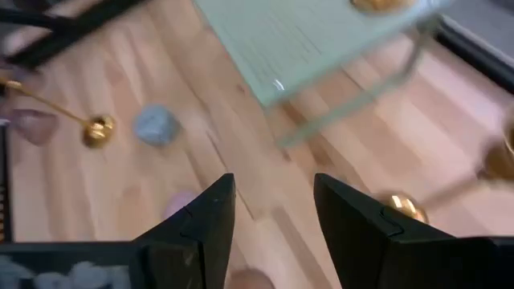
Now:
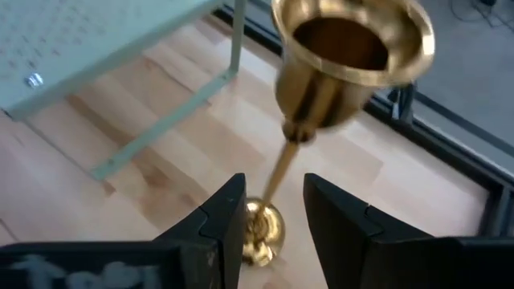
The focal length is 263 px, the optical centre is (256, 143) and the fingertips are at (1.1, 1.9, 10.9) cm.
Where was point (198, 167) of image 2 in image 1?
[357, 156]
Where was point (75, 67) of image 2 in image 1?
[301, 77]
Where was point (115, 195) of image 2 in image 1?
[291, 163]
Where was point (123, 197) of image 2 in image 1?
[296, 167]
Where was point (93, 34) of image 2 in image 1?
[314, 52]
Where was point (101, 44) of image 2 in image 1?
[319, 60]
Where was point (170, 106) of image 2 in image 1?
[341, 100]
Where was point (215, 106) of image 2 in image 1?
[382, 107]
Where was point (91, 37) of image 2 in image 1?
[314, 55]
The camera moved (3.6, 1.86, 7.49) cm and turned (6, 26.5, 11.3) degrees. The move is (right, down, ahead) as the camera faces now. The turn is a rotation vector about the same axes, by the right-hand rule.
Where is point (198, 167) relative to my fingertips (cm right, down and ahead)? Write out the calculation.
In image 1: (357, 156)
Lens distortion: small
Corrected for the turn = (357, 156) rotated by (-6, -26.5, -11.3) degrees = (235, 175)
Parallax in x = 235 − 198 = 37 px
Pixels from centre = 235 − 256 = -21 px
Depth = (focal length × move right − pixels from centre × move ahead) / parallax = (263 × 3.6 − (-21) × 7.49) / 37 = (946.8 − (-157.29)) / 37 = 1104.09 / 37 = 29.8 cm
Right of the camera = (x − centre x) × depth / focal length = (198 − 256) × 29.8 / 263 = -6.6 cm
Down from the camera = (y − centre y) × depth / focal length = (167 − 143) × 29.8 / 263 = 2.7 cm
Offset = (right, down, depth) − fingertips = (-6.6, 2.7, 29.8) − (1.1, 1.9, 10.9) = (-7.7, 0.8, 18.9) cm
Between the fingers? no
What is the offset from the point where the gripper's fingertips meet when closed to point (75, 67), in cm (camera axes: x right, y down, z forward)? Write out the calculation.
In image 1: (301, 77)
Lens distortion: small
Corrected for the turn = (301, 77) rotated by (-6, -26.5, -11.3) degrees = (166, 109)
Parallax in x = 166 − 75 = 91 px
Pixels from centre = 166 − 256 = -90 px
Depth = (focal length × move right − pixels from centre × move ahead) / parallax = (263 × 3.6 − (-90) × 7.49) / 91 = (946.8 − (-674.1)) / 91 = 1620.9 / 91 = 17.8 cm
Right of the camera ≈ -12.4 cm
Down from the camera ≈ -5.2 cm
Offset = (right, down, depth) − fingertips = (-12.4, -5.2, 17.8) − (1.1, 1.9, 10.9) = (-13.5, -7.1, 6.9) cm
Between the fingers? no
